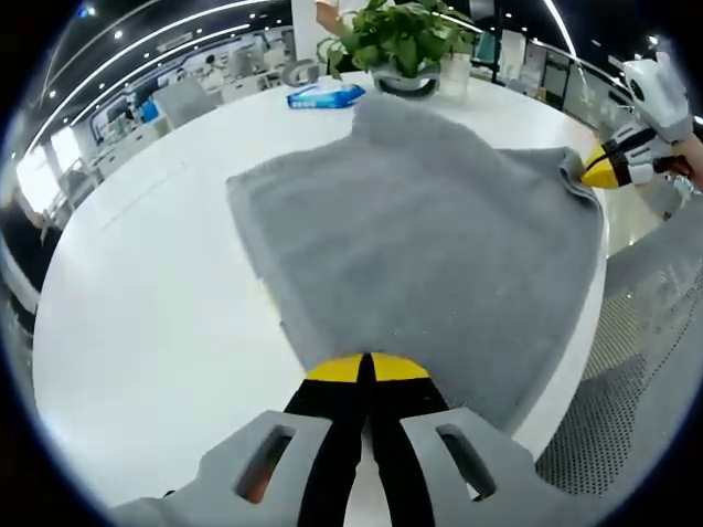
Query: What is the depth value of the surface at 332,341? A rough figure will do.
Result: It's 5 inches away.
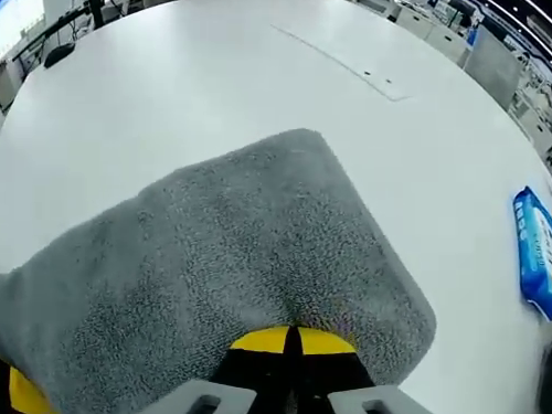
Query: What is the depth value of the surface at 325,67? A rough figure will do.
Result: It's 10 inches away.
